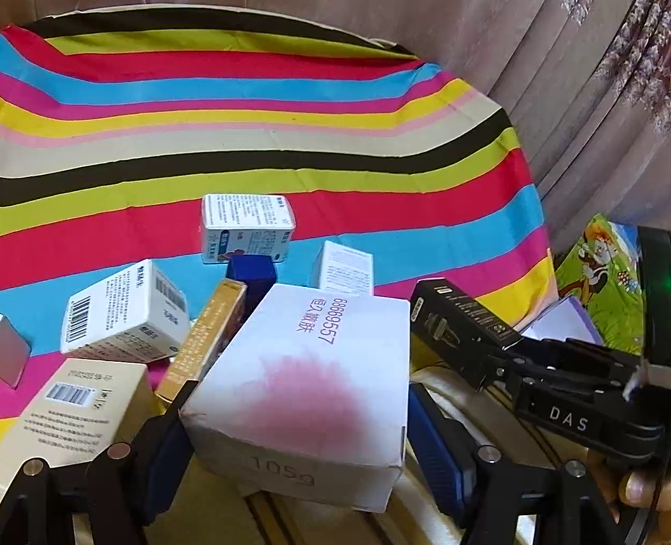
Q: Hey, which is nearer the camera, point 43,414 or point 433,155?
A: point 43,414
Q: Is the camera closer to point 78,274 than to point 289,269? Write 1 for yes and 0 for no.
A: 1
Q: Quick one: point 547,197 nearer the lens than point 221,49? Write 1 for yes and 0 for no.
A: 0
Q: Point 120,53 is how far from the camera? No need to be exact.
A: 36 centimetres
